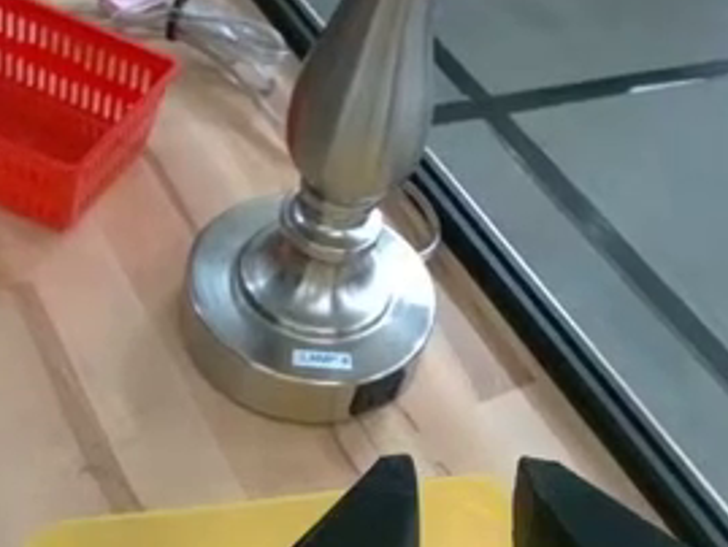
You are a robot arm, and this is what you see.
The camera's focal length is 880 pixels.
The depth of pixel (36, 464) is 15.0 in.
Checking pixel (648, 74) against pixel (618, 277), the farther from the camera turns out to be pixel (648, 74).
The range from the camera to pixel (320, 231) is 15.9 in.
Of pixel (215, 139) and pixel (428, 31), the more remote from the camera is pixel (215, 139).
